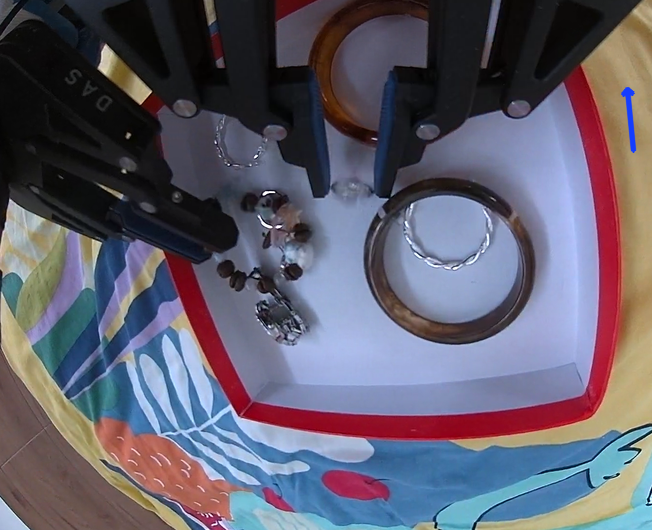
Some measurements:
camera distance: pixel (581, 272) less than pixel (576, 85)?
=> No.
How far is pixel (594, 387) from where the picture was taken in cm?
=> 8.0 centimeters.
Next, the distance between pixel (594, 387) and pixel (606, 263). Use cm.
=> 5.6 centimeters.
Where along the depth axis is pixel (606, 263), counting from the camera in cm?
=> 7.1 centimeters.
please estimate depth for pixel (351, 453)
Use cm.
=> 19.1 centimeters.
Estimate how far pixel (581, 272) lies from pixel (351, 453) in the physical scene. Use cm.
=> 19.3 centimeters.
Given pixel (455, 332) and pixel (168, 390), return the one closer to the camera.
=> Pixel (455, 332).
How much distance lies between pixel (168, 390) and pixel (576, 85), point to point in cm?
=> 38.8 centimeters.
